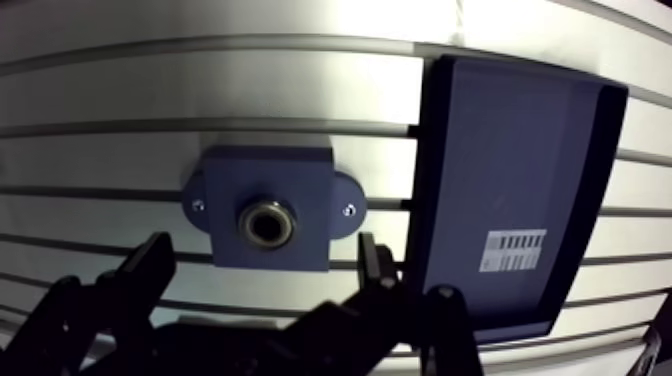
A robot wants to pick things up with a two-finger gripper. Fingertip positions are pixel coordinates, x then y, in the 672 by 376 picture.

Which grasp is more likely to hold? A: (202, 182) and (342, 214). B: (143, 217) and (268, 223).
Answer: A

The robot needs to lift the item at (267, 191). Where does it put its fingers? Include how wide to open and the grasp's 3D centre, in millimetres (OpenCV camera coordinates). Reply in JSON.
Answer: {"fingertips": [[203, 202], [343, 207]], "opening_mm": 90, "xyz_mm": [-38, 4, 238]}

